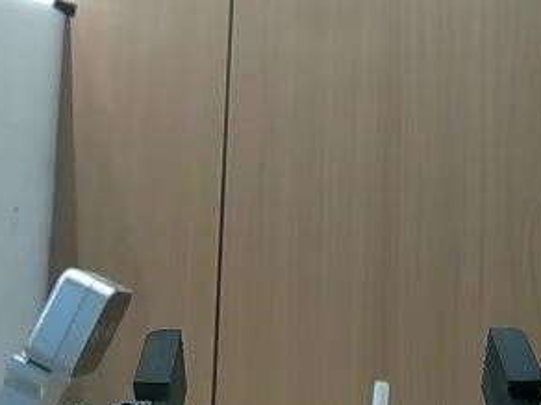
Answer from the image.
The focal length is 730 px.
Distance from camera to point (297,381) minus distance to point (67,309): what is it?
33.5 centimeters
Distance from camera to point (8,115) minus distance to point (399,361): what is it?
36.9 centimeters
Camera-to-point (232,132) range?
73.0 centimeters
How far is point (360,291) from me, looking through this camera?
59.6 centimeters
Could you estimate how far point (310,272) is from the camera?
63.9 centimeters
